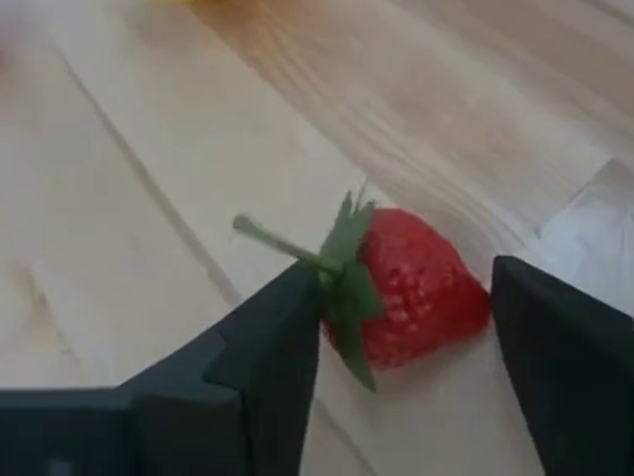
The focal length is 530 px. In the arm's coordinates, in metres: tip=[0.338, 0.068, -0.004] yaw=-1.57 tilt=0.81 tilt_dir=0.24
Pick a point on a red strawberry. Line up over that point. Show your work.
Red strawberry: pixel (408, 299)
Spot straight below the gripper: (408, 276)
Gap right in the image ≈ 0.000 m
Gap up in the image ≈ -0.005 m
Image right, in the arm's axes = (cos(yaw), sin(yaw)) = (cos(-1.57), sin(-1.57)) = (0.001, -1.000)
Image up, in the arm's axes = (-sin(yaw), cos(yaw)) = (1.000, 0.001)
Move = gap right × image right + gap up × image up = 0.000 × (0.001, -1.000) + (-0.005) × (1.000, 0.001) = (-0.005, 0.000) m
New position = tip + move = (0.338, 0.068) + (-0.005, 0.000) = (0.333, 0.068) m
Distance to move = √((-0.005)² + 0.000²) = 0.005 m
Already lined up (within 0.02 m)? 0.005 < 0.02, so yes
